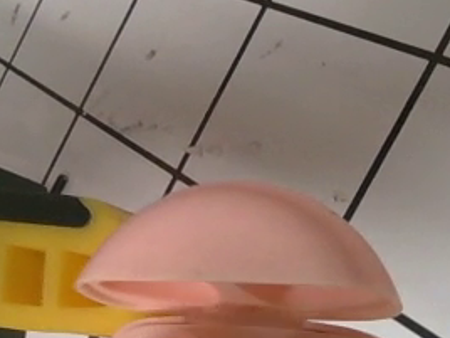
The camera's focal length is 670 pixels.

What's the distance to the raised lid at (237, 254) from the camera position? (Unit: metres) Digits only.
0.09
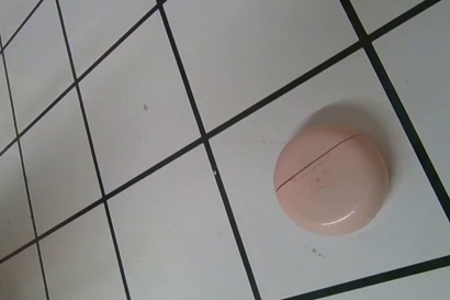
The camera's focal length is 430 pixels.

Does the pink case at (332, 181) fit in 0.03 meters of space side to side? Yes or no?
No.
